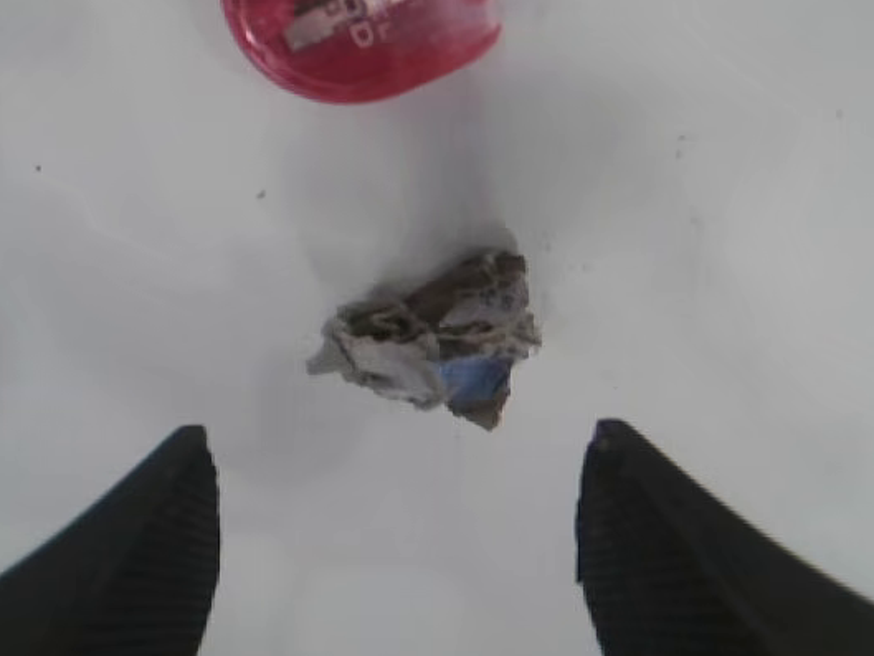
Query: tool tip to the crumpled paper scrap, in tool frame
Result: Right by 0.6 centimetres, up by 0.7 centimetres, forward by 1.9 centimetres
